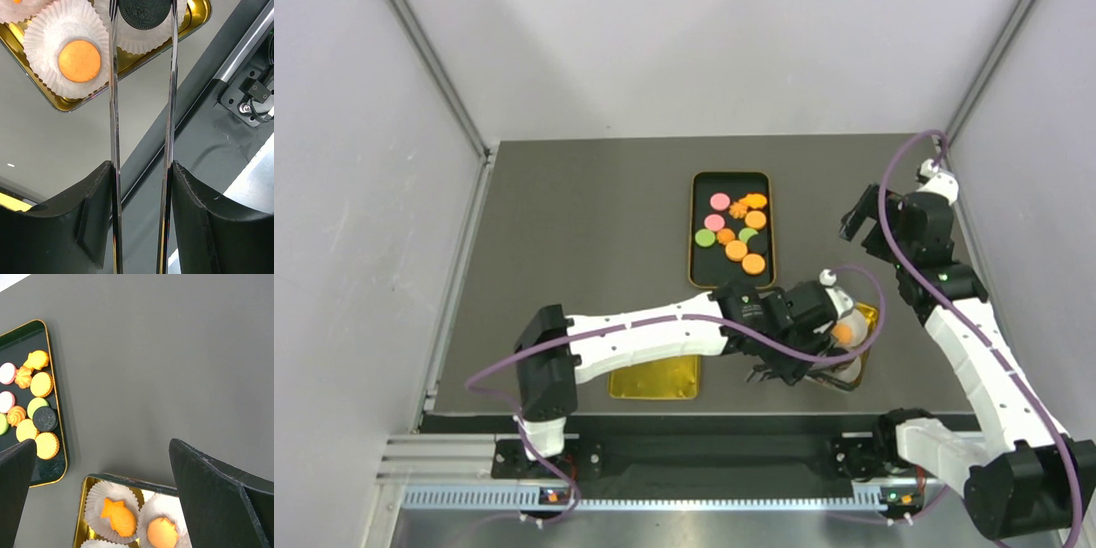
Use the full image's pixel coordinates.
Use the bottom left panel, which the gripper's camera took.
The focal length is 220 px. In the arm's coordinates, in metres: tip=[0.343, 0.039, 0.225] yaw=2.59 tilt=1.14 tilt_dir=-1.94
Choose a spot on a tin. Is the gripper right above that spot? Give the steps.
Tin: pixel (82, 513)
Where the gripper would land: (153, 455)
Gap right in the image ≈ -0.102 m
Gap up in the image ≈ -0.085 m
Image right, in the arm's axes = (cos(yaw), sin(yaw)) = (cos(2.59), sin(2.59)) = (-0.852, 0.524)
Image up, in the arm's axes = (-sin(yaw), cos(yaw)) = (-0.524, -0.852)
Move = gap right × image right + gap up × image up = -0.102 × (-0.852, 0.524) + (-0.085) × (-0.524, -0.852) = (0.131, 0.019) m
Target = tip + move = (0.343, 0.039) + (0.131, 0.019) = (0.474, 0.058) m
Length of the move = √(0.131² + 0.019²) = 0.132 m
Lined up (within 0.02 m)? 0.132 ≥ 0.02, so no
